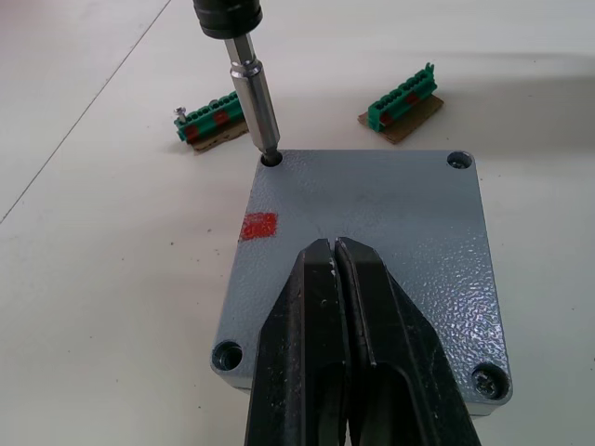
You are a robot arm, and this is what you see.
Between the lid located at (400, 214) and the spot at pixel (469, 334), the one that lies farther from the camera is the lid located at (400, 214).
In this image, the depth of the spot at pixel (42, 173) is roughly 239mm.
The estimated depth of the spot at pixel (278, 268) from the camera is 105mm.
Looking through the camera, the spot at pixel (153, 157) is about 234mm away.
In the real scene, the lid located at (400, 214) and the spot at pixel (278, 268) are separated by 40mm, point to point.
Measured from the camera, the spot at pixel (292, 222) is 114mm away.
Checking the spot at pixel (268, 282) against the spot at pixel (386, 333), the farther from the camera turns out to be the spot at pixel (268, 282).
